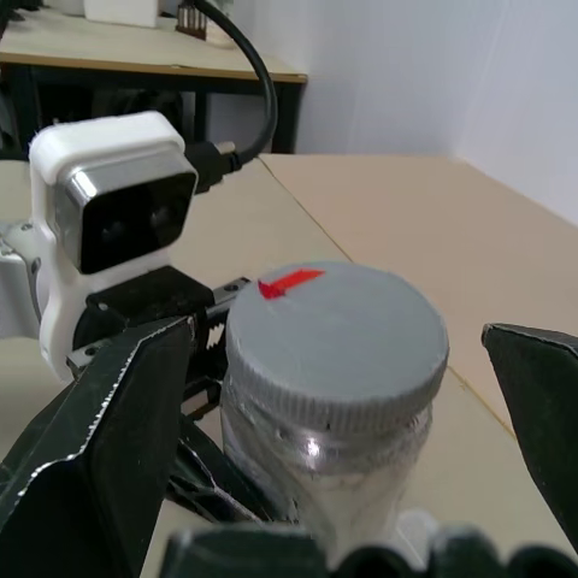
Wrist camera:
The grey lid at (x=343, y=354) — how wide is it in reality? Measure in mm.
About 46 mm.
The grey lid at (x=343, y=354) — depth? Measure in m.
It's 0.093 m away.
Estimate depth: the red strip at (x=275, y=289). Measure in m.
Around 0.108 m.
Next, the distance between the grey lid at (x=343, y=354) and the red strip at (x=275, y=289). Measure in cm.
It's about 2.4 cm.
